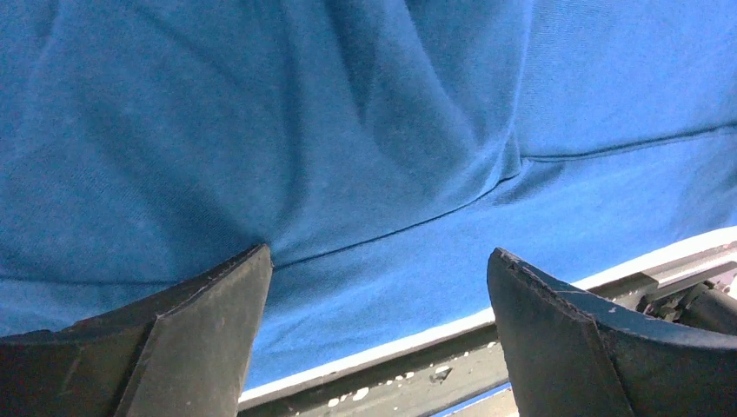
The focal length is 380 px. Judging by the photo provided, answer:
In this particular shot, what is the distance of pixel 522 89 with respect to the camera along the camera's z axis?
17.3 centimetres

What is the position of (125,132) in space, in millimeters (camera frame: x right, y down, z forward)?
(-72, -22, 107)

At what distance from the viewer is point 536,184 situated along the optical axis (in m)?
0.21

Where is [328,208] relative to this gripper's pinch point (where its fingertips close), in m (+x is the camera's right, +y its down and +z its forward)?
(-0.019, -0.019, 0.004)

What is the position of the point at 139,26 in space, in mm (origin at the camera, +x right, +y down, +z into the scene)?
(-61, -47, 97)

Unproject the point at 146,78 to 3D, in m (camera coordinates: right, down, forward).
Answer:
(-0.063, -0.036, 0.103)

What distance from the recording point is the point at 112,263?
0.12 m

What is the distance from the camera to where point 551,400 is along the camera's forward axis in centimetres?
9.3

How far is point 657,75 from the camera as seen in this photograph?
21.5 centimetres

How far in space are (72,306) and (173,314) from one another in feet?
0.24

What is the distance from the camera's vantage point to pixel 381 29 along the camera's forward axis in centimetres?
12.4

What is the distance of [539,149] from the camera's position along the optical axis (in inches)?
7.84

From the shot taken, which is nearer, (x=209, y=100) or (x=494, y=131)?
(x=209, y=100)

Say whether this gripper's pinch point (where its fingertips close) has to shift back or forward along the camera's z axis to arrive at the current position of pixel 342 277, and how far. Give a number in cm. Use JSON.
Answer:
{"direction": "forward", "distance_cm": 2.9}

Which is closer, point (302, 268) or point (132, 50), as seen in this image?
point (132, 50)

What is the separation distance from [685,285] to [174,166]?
1.656 ft

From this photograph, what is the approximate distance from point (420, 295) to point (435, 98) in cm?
11.7

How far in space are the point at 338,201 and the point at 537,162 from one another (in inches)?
4.54

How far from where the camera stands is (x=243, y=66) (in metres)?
0.11

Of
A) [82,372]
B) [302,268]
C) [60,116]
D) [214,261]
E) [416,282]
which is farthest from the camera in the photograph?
[416,282]

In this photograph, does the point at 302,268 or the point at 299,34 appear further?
the point at 302,268

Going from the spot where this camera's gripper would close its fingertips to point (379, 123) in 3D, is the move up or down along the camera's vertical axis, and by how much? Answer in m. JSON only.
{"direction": "up", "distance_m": 0.052}

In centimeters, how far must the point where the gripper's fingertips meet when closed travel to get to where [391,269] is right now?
4.6

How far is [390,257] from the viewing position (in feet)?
0.62

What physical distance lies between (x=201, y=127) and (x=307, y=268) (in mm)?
75

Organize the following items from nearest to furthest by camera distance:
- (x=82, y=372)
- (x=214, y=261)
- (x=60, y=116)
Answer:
(x=82, y=372), (x=60, y=116), (x=214, y=261)

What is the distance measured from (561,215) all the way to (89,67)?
0.24 m
